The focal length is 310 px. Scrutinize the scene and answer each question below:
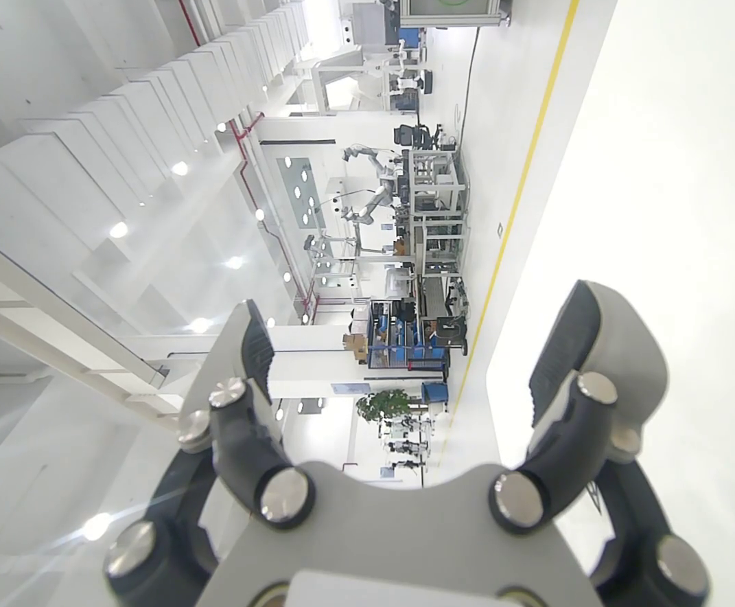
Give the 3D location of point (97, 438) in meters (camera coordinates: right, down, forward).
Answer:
(-3.445, 1.715, 4.626)

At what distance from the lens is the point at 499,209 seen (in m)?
2.75

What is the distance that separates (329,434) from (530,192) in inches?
281.50

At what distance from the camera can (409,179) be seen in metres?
4.12

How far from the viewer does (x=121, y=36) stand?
151.15 inches

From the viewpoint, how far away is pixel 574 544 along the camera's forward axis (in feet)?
1.51

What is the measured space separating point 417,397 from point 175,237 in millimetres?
4984

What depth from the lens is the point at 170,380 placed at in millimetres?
5349

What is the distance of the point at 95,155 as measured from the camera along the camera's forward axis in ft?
10.37

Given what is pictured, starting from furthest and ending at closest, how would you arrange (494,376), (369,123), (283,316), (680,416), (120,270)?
(283,316) > (369,123) > (120,270) > (494,376) > (680,416)

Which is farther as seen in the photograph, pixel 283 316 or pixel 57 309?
pixel 283 316

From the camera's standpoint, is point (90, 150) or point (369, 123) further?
point (369, 123)

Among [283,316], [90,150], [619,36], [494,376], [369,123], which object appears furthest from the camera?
[283,316]

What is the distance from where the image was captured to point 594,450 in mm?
63

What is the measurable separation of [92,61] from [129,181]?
1.56 m

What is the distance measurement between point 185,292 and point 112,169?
227.6cm

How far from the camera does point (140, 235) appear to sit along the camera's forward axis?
438.3 centimetres

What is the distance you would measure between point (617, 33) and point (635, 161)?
164 mm

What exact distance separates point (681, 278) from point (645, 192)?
0.329 ft

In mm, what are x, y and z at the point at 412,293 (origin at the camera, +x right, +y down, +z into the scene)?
(780, -190, 5005)

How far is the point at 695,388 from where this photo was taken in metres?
0.24

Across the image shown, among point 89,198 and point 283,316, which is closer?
point 89,198

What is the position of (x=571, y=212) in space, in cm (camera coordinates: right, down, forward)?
(31.6, -14.1, 42.3)
